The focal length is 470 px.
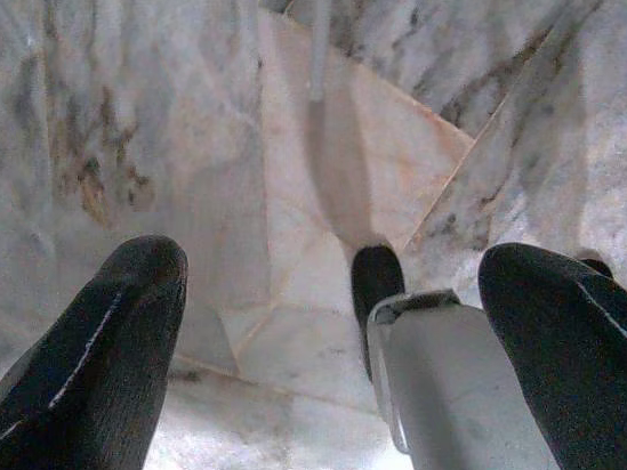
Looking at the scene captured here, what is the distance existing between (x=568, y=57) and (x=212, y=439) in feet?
2.345

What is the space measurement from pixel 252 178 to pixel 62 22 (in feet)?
1.141

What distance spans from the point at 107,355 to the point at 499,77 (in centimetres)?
65.6

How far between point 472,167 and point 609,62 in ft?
0.733

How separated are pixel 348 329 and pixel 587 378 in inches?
22.74

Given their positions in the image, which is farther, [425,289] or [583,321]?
[425,289]

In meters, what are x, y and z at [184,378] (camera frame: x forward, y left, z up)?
(0.654, 0.183, -0.203)

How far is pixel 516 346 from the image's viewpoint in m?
0.093

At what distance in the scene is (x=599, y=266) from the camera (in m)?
0.617

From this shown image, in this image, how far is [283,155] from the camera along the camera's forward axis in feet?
2.059

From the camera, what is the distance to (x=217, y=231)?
64.0cm

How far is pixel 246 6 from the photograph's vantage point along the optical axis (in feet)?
2.019

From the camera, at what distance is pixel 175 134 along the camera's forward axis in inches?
24.94

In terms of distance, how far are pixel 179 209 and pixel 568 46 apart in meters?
0.565

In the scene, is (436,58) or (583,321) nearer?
(583,321)

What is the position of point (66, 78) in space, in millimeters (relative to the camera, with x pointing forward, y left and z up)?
(639, 347, 221)

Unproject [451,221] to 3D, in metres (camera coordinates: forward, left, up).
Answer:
(0.626, -0.186, 0.018)

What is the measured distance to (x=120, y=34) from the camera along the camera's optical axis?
2.066ft

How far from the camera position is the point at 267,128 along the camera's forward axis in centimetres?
62.6

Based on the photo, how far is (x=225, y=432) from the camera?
0.656 meters
